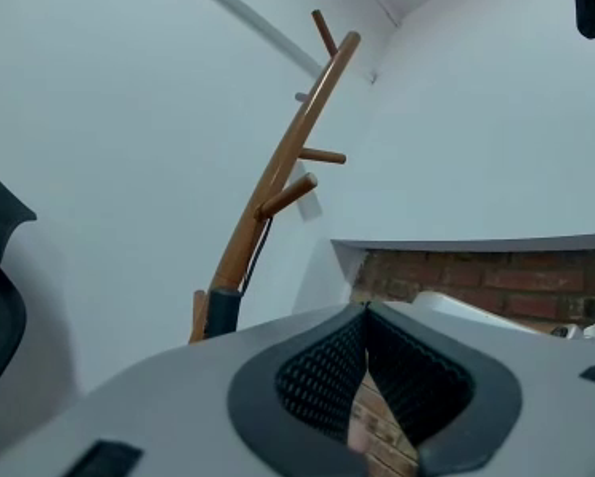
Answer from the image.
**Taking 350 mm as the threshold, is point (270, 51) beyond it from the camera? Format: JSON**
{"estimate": true}

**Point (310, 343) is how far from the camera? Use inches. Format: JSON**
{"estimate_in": 3.2}

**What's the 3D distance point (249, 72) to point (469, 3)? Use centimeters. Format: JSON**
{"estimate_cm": 106.6}

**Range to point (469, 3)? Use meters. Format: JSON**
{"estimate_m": 0.575}

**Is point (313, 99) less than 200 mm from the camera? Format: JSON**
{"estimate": false}

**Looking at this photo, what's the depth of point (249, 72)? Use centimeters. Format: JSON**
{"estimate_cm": 82.7}

